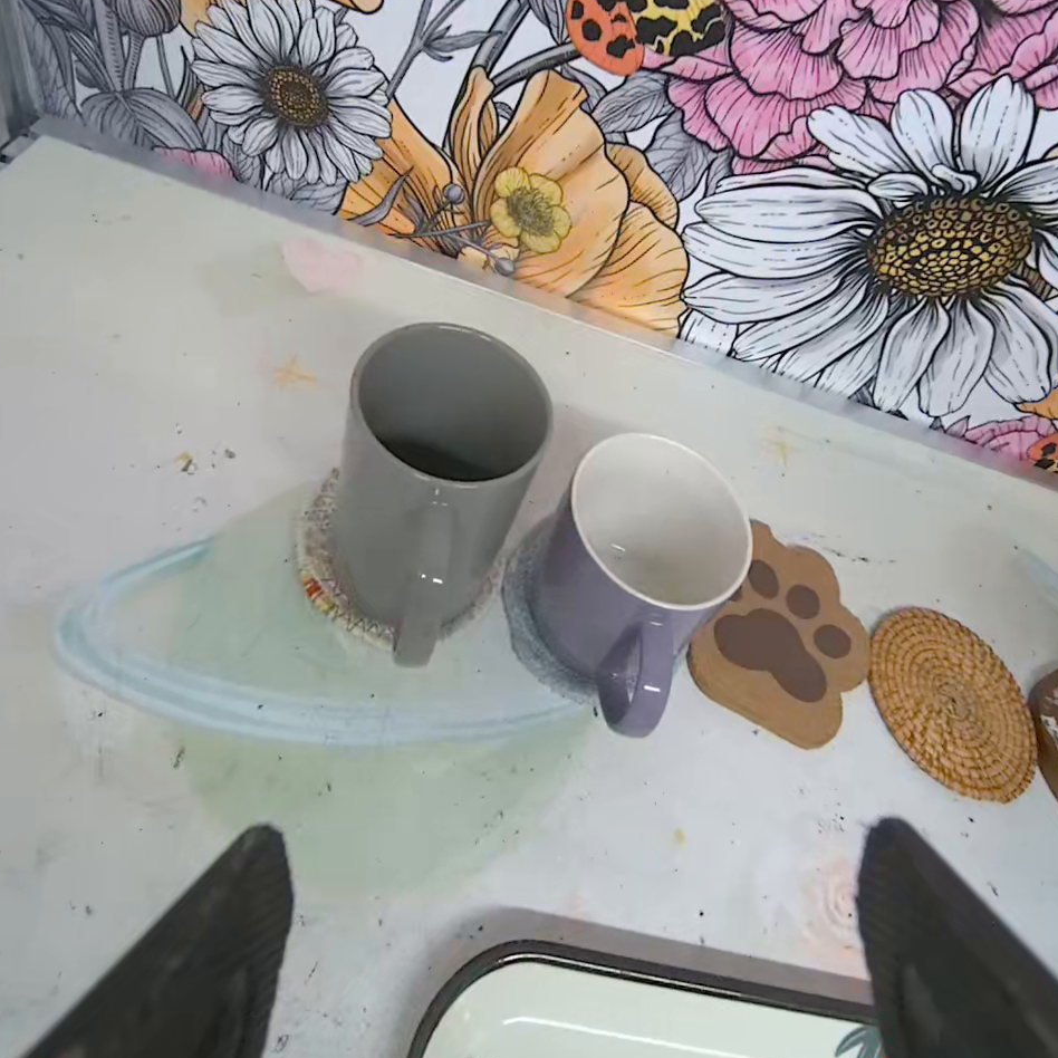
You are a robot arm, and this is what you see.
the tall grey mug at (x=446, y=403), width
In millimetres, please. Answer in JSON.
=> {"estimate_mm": 70}
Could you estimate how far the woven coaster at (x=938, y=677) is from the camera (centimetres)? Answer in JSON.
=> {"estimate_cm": 44.7}
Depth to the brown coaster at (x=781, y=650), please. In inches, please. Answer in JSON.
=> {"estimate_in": 16.5}
